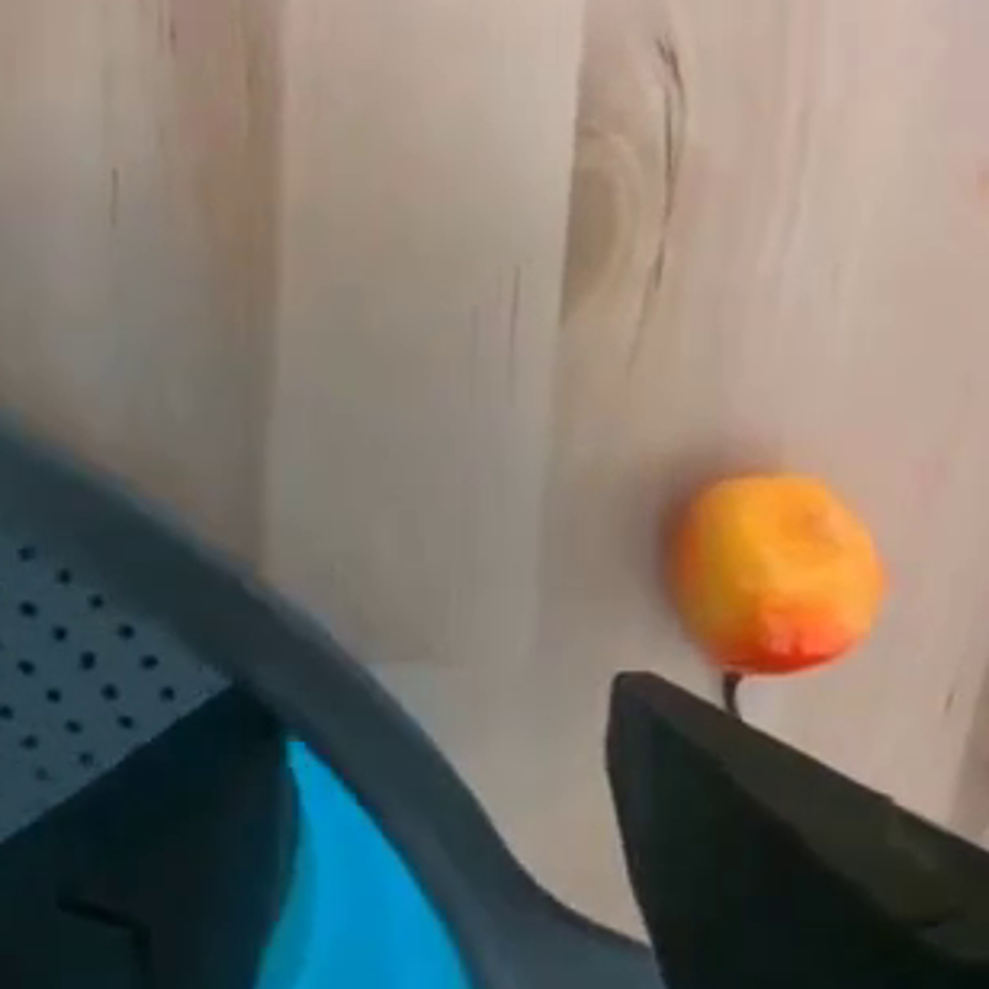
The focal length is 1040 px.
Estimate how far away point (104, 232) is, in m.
0.148
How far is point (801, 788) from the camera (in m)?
0.077
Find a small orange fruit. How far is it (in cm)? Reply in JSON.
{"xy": [772, 550], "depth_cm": 15.1}
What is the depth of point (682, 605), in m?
0.161
